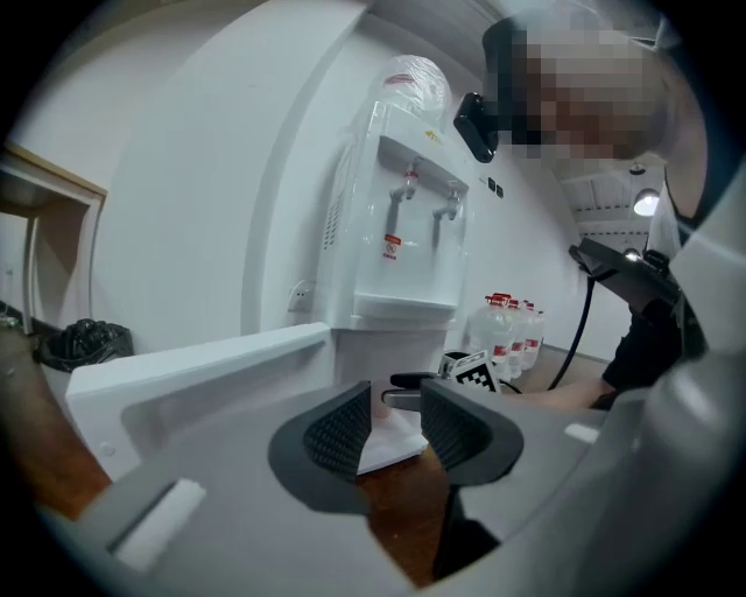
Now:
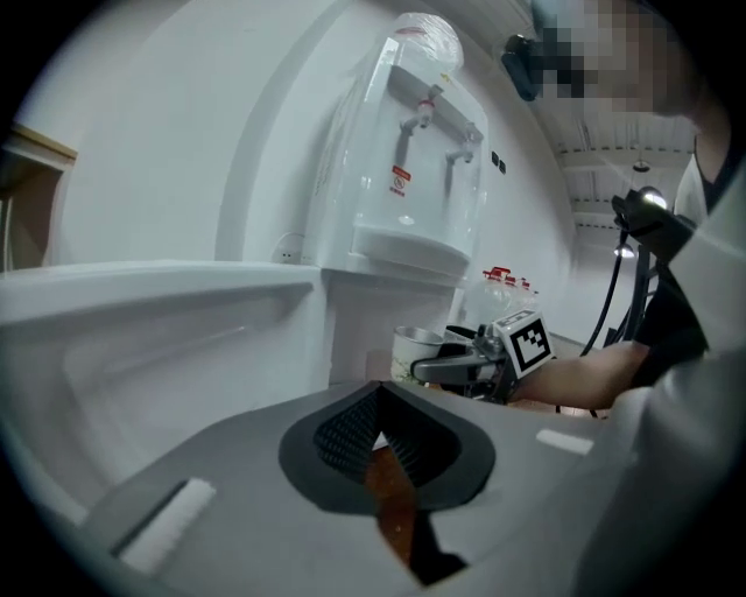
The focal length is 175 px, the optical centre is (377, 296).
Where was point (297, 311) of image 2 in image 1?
[313, 362]
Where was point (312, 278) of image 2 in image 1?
[324, 336]
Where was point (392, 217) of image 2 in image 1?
[386, 280]
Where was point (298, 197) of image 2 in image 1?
[308, 243]
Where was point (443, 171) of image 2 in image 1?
[431, 228]
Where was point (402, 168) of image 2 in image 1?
[393, 235]
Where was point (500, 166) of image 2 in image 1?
[497, 190]
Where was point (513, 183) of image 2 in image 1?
[510, 205]
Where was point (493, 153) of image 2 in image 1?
[490, 179]
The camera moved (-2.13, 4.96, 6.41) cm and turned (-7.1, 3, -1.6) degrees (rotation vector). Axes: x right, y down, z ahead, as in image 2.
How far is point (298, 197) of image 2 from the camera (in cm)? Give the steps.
Match in image 1: (308, 243)
Lens distortion: too large to triangulate
Estimated depth ≈ 50.6 cm
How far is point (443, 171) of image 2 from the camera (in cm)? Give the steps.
Match in image 1: (431, 228)
Lens distortion: too large to triangulate
Estimated depth ≈ 27.9 cm
